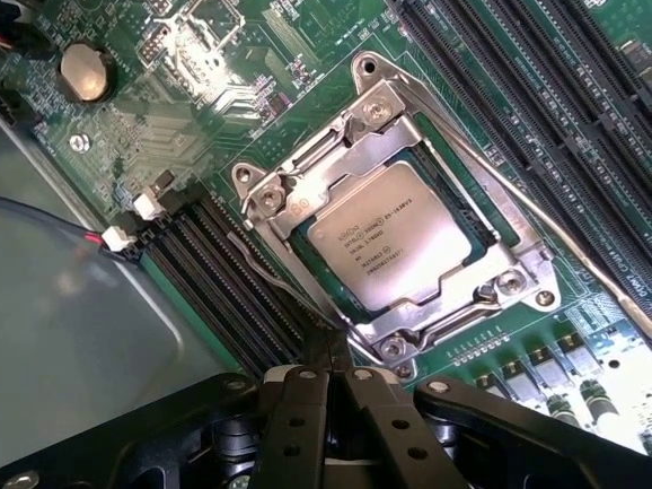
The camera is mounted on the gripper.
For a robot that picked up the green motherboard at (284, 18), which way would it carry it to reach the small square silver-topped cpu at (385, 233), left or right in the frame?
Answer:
Right.
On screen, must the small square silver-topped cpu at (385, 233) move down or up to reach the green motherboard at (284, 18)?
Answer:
Up.
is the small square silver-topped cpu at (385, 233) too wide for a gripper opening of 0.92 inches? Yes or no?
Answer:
Yes.
